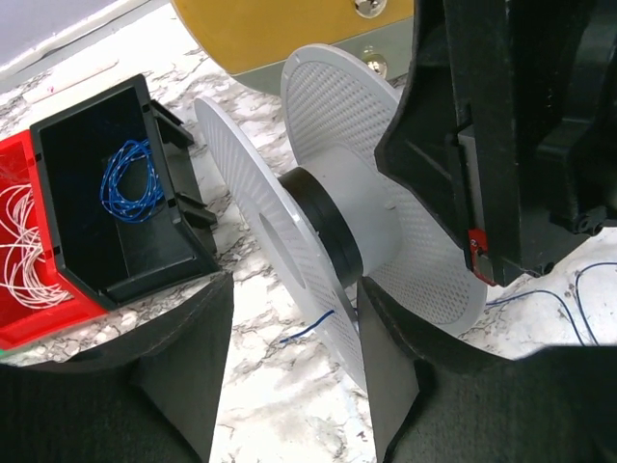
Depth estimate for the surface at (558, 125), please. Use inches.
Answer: Around 2.9 inches.
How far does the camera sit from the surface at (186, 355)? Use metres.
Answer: Roughly 0.089 metres from the viewpoint.
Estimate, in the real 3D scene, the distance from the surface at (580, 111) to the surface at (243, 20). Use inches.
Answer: Around 8.7 inches.
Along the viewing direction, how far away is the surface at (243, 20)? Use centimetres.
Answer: The camera is 23.6 centimetres from the surface at (243, 20).
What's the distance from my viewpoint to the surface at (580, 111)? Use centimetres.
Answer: Maybe 7.0 centimetres.
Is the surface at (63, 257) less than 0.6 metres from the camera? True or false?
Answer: True.
